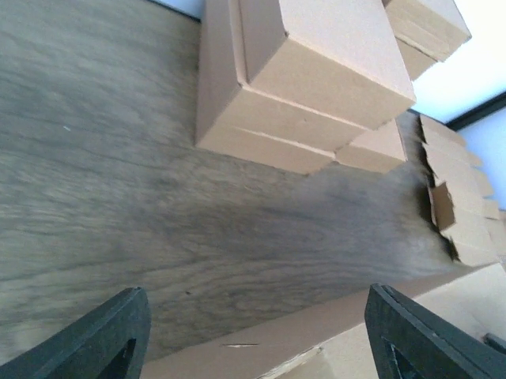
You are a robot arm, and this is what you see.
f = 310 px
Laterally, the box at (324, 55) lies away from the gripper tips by 6 centimetres right.
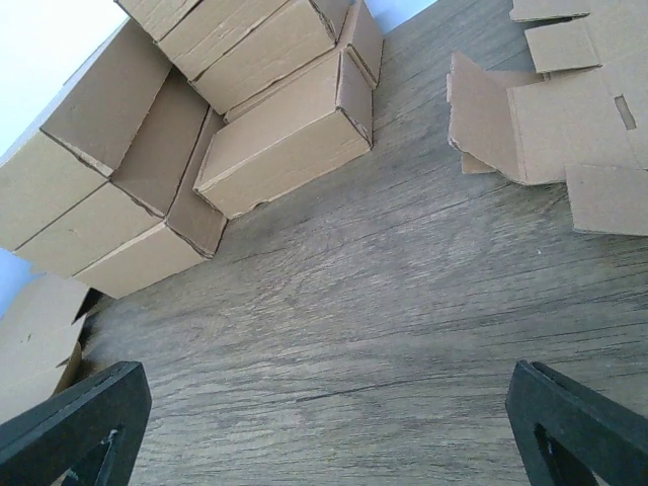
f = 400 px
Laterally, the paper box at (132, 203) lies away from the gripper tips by 18 centimetres left.
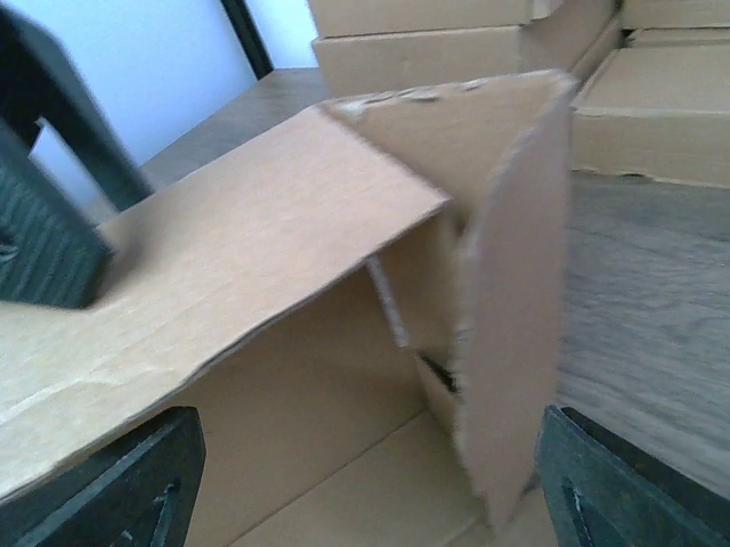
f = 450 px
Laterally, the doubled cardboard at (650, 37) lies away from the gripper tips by 23 centimetres right.
